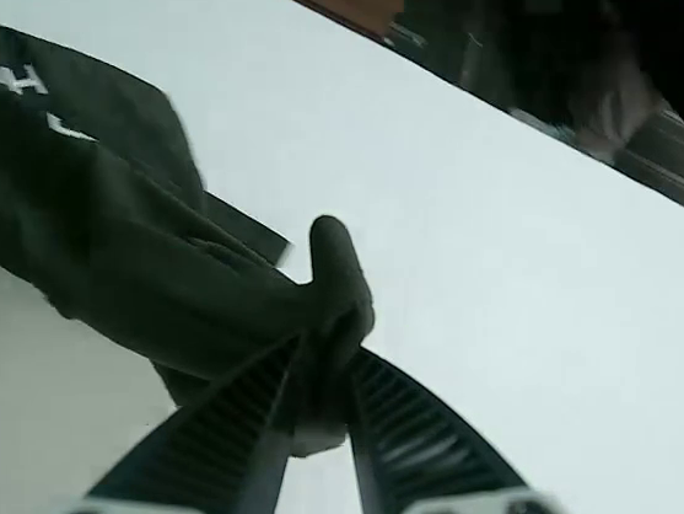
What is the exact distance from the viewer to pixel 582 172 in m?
0.50

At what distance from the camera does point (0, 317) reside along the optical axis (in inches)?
12.40

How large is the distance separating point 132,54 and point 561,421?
406 mm

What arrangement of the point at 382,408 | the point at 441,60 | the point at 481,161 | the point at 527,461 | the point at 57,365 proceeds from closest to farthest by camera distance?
the point at 382,408, the point at 57,365, the point at 527,461, the point at 481,161, the point at 441,60

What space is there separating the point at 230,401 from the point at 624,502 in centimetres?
40.3

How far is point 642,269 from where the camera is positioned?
19.14 inches

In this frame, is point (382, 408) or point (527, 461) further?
point (527, 461)

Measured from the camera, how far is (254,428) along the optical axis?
0.10 metres

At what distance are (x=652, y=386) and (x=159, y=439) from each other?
1.502 ft

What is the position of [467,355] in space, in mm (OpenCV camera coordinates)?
(92, 72, 401)

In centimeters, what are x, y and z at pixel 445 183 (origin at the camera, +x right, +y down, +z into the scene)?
(8.3, -5.9, 44.6)

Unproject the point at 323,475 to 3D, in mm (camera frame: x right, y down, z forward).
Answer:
(-11, 135, 342)

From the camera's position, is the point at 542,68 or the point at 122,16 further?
the point at 542,68

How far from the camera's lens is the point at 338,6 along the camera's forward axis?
1.39m

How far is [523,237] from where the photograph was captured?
0.46 meters

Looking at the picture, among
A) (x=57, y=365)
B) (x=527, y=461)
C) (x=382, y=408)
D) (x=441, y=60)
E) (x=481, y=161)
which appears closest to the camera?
(x=382, y=408)

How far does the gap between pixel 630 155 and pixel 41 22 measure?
4.935ft

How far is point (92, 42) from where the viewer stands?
0.39m

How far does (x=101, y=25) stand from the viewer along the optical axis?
391mm

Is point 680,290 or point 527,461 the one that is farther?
point 680,290

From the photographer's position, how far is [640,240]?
0.50 metres

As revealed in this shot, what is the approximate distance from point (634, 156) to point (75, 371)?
1.56 m

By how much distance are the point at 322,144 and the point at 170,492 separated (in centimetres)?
35.7
